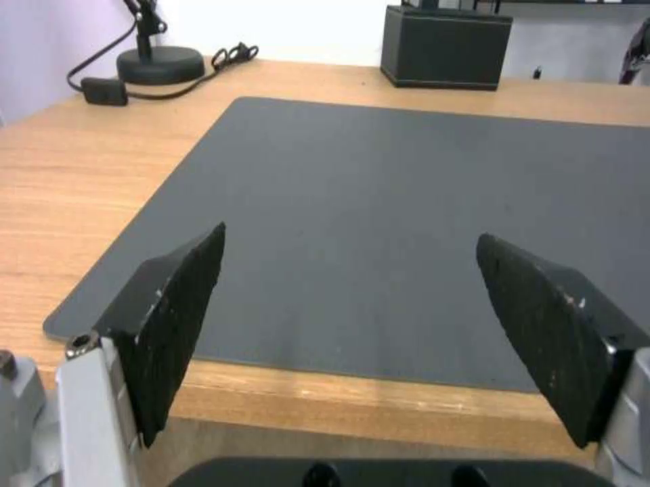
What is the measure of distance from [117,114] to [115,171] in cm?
15.6

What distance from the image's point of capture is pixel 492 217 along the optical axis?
12.24 inches

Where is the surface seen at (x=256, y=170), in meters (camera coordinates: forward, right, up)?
(0.350, -0.070, 0.060)

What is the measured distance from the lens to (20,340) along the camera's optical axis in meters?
0.196

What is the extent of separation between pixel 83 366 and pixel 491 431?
184 mm

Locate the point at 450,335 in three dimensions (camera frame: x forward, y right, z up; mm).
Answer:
(212, 83, -44)

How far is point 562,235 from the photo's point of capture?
0.972ft

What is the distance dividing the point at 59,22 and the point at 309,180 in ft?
2.403

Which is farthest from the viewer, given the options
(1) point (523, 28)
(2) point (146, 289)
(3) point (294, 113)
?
(1) point (523, 28)

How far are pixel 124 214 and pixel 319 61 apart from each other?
0.559m

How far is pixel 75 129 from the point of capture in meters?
0.415

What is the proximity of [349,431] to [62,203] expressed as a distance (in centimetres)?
29.5

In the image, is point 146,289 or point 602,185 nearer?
point 146,289

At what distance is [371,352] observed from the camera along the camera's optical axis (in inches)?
7.86

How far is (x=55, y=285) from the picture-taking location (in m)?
0.228

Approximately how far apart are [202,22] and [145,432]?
79.6cm

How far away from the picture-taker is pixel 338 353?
0.651ft

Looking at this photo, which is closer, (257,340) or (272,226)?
(257,340)

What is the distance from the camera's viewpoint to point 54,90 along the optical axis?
761 millimetres

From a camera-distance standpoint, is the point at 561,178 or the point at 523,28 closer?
the point at 561,178

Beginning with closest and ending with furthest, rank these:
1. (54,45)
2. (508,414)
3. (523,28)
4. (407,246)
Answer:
1. (508,414)
2. (407,246)
3. (54,45)
4. (523,28)

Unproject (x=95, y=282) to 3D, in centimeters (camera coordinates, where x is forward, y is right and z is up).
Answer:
(22.9, -15.7, -1.9)

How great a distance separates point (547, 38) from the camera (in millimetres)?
2660
